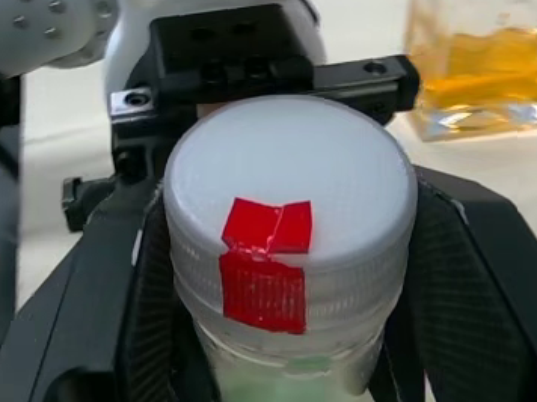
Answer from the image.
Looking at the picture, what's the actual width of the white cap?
1.3 inches.
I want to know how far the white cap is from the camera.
3.4 inches.
